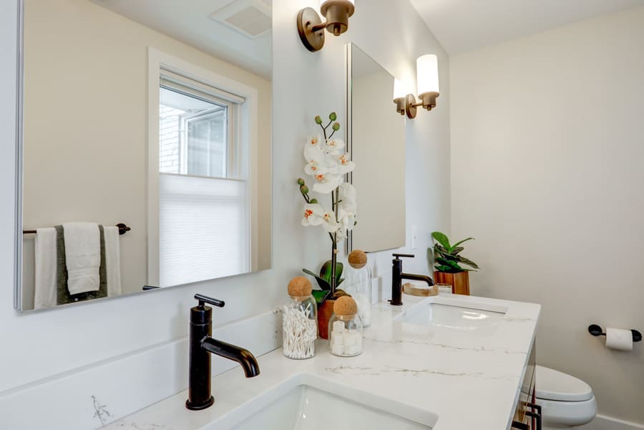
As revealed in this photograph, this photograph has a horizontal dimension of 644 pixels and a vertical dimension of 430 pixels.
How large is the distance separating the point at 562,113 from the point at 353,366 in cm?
215

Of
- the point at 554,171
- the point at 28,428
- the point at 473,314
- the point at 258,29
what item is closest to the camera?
the point at 28,428

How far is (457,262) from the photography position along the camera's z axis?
6.89 ft

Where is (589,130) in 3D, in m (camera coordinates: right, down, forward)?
(1.57, -0.49, 2.05)

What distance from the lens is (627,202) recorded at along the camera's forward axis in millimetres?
1954

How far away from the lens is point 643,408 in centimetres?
190

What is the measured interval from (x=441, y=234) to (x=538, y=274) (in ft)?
2.30

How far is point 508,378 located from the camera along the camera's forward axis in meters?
0.75

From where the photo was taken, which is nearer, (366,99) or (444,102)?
(366,99)

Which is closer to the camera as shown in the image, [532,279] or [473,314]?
[473,314]

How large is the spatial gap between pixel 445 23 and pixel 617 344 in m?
2.04

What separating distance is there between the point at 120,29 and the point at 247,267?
0.54m

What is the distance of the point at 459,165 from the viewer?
250 cm

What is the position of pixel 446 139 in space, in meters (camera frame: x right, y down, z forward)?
(0.86, -0.52, 2.43)

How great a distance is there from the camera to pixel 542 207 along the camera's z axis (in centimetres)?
219

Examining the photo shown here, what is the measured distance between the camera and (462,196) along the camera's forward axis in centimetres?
249

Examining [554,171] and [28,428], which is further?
[554,171]

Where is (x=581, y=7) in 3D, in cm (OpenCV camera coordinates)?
(143, -114, 193)

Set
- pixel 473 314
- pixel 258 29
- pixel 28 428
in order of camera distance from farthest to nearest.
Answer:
1. pixel 473 314
2. pixel 258 29
3. pixel 28 428

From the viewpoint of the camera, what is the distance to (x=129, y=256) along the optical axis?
632mm

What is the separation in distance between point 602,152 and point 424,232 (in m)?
1.13

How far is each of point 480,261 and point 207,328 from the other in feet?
7.19

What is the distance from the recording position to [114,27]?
23.7 inches
